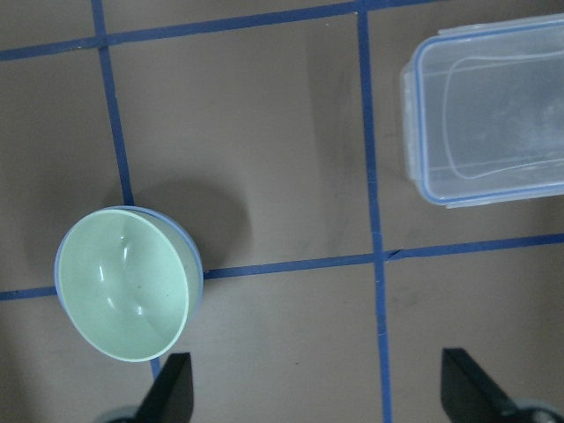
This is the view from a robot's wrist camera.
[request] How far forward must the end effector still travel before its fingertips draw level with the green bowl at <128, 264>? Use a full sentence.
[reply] For the fingertips to be even with the green bowl at <128, 264>, the arm must advance 24.8 centimeters.
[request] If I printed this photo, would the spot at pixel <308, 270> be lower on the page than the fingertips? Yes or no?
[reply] No.
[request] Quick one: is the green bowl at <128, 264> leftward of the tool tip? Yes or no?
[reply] yes
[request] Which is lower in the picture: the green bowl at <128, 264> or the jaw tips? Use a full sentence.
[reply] The jaw tips are lower in the picture.
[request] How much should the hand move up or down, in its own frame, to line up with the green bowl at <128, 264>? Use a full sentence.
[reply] The up/down offset of the green bowl at <128, 264> from the tool axis, in the gripper's frame, is 2.3 centimeters down.
